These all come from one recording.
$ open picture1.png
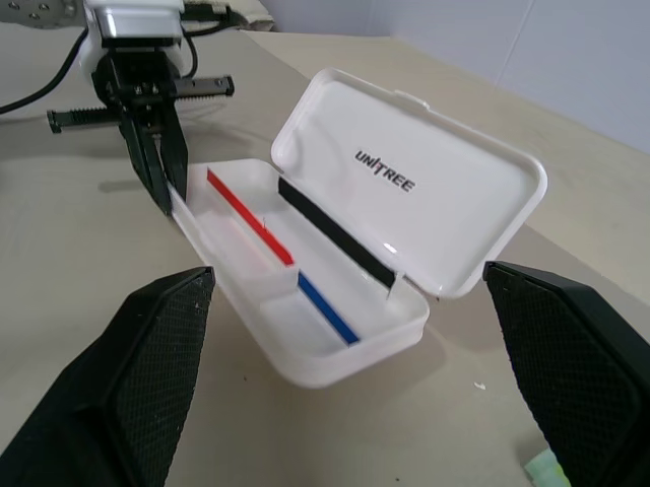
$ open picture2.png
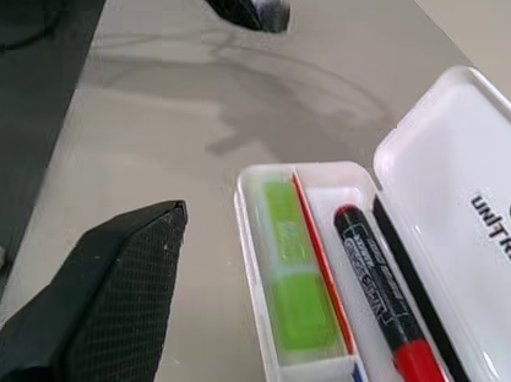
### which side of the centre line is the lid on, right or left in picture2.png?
right

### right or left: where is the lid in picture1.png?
right

